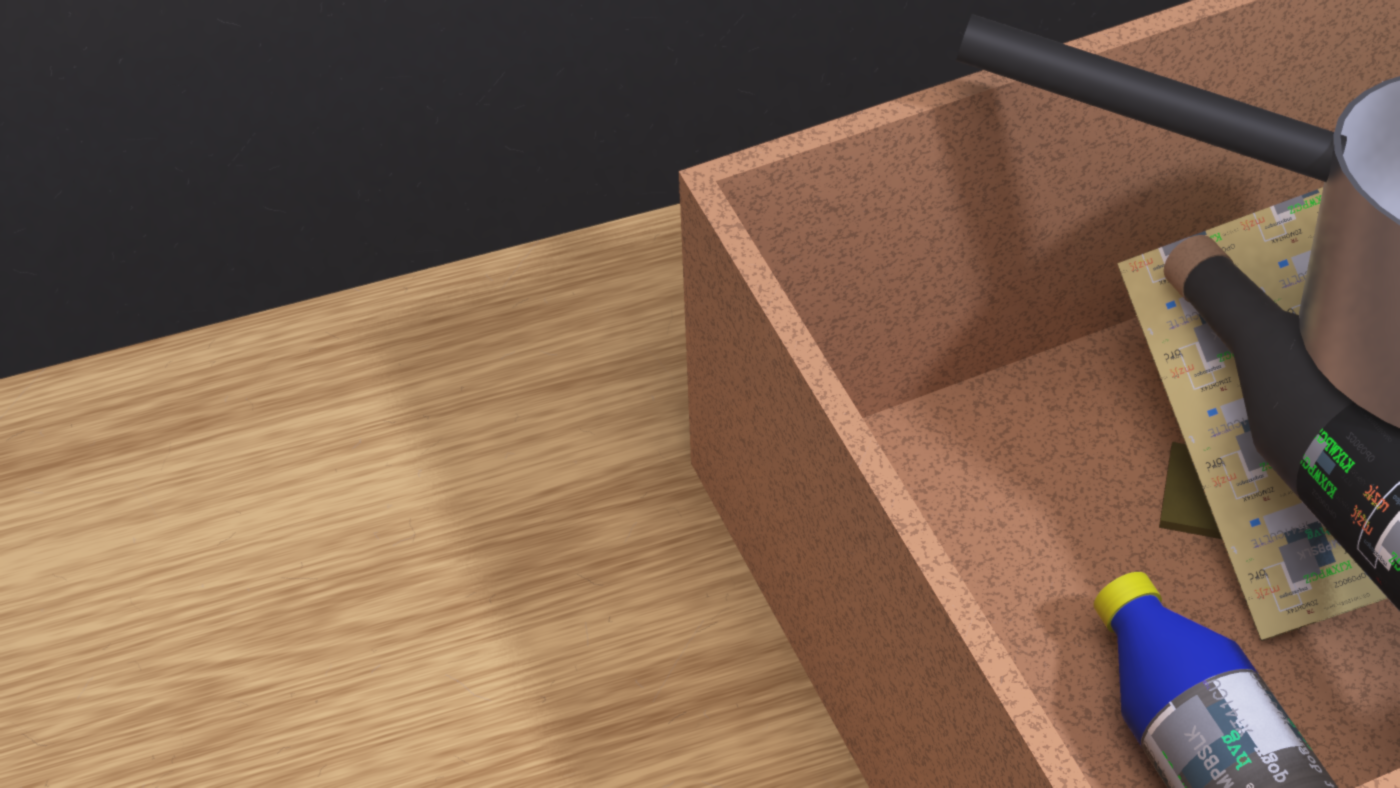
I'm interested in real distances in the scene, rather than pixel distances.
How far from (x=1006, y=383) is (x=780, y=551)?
0.20m

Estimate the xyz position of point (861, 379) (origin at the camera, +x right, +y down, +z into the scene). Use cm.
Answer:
(8.4, -0.8, 117.8)

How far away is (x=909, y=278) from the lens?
3.710ft

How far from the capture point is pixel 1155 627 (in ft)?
3.47

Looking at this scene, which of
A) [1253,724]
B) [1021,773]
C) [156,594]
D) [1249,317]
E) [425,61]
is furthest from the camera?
[425,61]

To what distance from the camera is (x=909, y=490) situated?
1.18 m

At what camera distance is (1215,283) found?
110.0cm

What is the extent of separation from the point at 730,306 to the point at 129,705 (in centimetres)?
36.2

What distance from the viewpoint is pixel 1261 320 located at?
1.07 metres

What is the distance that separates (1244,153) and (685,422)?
0.35 m

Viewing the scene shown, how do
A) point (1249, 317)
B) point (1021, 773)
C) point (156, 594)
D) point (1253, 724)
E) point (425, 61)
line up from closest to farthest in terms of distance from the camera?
point (1021, 773)
point (1253, 724)
point (1249, 317)
point (156, 594)
point (425, 61)

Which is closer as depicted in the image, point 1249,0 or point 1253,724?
point 1253,724

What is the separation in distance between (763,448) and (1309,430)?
245mm

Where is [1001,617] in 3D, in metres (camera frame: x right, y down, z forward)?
(0.150, 0.111, 1.125)

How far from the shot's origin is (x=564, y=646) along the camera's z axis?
3.687ft

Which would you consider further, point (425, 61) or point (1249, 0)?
point (425, 61)

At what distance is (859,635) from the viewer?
3.274ft

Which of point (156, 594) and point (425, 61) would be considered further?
point (425, 61)

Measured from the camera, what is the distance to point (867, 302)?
1131 mm

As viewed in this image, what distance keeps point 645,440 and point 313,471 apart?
17.6cm

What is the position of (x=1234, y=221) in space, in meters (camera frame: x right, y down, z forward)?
(0.270, -0.087, 1.145)

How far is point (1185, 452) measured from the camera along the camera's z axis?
1.18 m

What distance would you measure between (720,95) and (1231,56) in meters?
0.49
